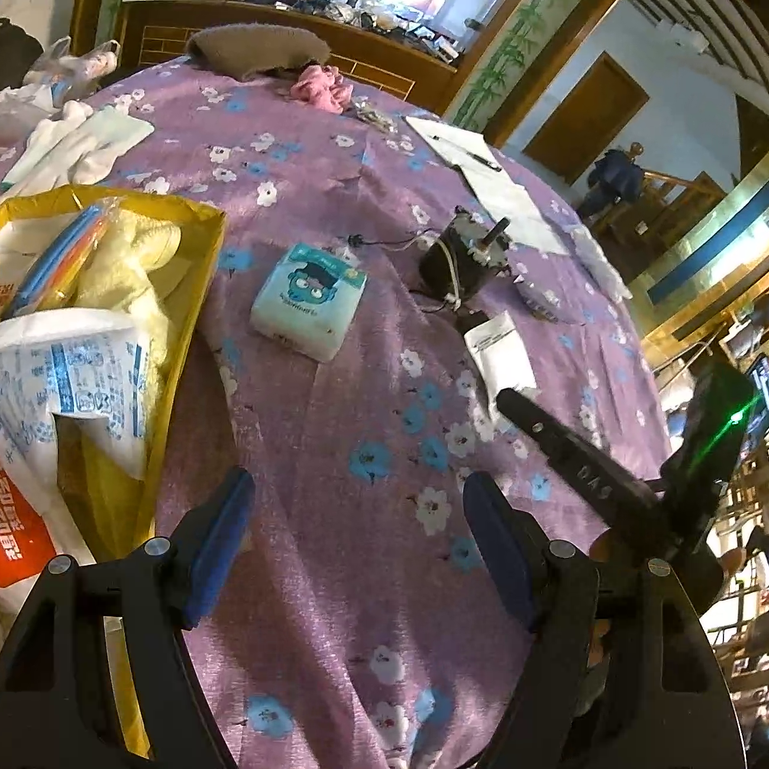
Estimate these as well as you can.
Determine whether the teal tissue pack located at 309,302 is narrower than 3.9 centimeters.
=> No.
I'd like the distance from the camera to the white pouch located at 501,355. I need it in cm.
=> 25.1
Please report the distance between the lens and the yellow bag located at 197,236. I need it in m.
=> 0.182
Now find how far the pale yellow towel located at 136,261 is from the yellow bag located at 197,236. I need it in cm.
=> 4.9
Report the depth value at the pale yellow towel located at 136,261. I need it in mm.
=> 143
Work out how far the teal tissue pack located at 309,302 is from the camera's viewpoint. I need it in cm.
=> 20.4
